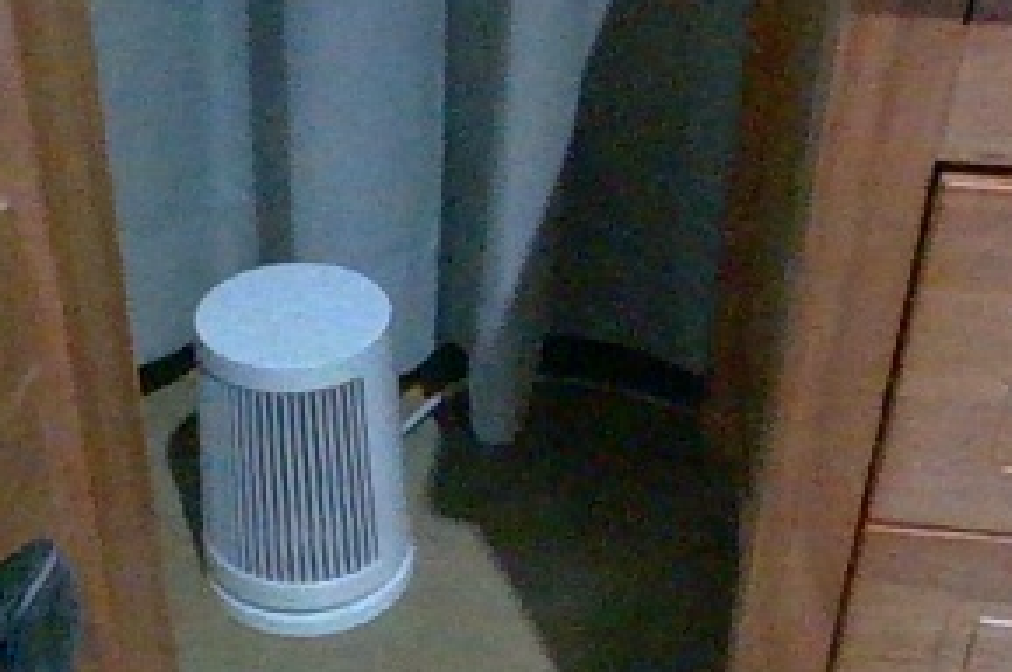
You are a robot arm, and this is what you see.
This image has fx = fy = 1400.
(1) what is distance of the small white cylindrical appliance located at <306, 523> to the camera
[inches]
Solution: Approximately 32.0 inches.
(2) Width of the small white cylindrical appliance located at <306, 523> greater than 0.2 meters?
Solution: No
